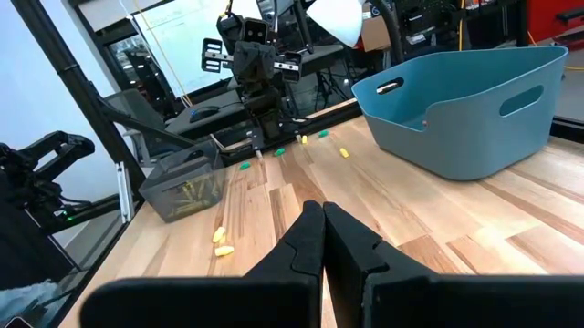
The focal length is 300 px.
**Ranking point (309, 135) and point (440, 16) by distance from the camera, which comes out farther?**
Point (440, 16)

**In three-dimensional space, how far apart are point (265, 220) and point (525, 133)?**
About 0.364 m

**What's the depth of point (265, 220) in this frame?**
About 0.465 m

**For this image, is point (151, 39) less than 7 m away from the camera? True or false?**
True

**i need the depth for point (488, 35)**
About 3.249 m

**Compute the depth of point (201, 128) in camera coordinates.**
About 1.128 m

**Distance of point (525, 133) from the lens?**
About 0.352 m

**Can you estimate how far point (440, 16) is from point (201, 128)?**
About 2.054 m

